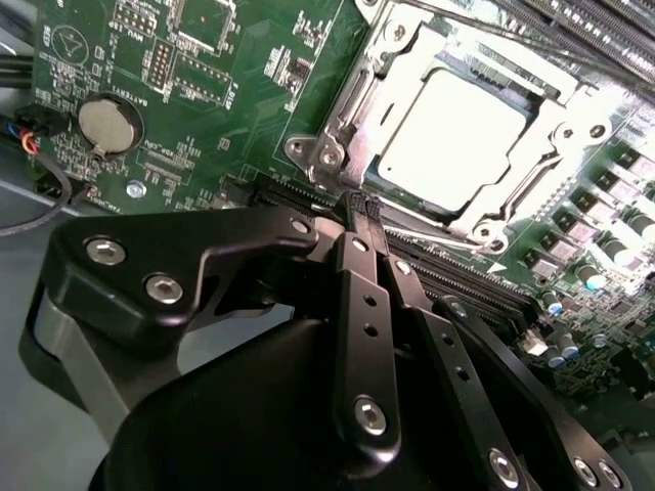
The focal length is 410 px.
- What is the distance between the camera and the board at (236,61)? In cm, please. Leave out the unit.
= 13.9
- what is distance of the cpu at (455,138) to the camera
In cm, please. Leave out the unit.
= 14.2
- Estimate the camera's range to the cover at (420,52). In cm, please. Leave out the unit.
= 12.7
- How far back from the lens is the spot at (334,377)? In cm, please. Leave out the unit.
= 6.9
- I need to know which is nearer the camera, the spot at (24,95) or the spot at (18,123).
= spot at (18,123)
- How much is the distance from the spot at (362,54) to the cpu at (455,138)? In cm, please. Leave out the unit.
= 4.3
